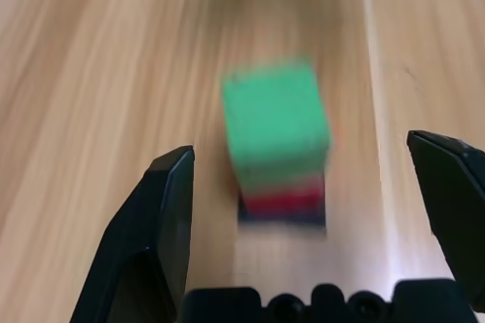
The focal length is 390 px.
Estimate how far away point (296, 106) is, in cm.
16.7
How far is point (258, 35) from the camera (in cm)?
28.6
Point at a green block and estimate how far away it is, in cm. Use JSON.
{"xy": [276, 120], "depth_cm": 16.5}
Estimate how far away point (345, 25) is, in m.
0.283
